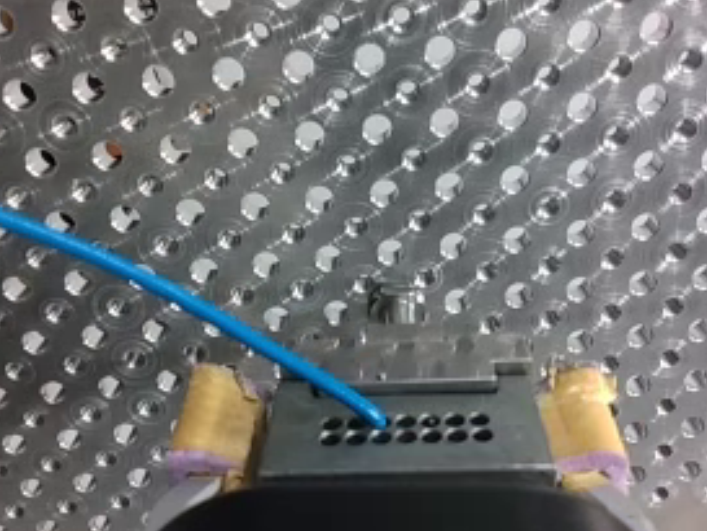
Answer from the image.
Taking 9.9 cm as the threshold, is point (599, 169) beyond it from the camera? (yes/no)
Yes.
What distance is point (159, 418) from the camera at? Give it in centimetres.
Its depth is about 27.5 cm.
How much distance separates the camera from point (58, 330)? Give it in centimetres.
Around 26.0 cm.
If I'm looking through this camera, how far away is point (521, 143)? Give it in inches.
It's 9.0 in away.
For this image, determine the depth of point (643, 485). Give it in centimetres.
Approximately 28.5 cm.
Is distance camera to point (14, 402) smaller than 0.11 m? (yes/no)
No.
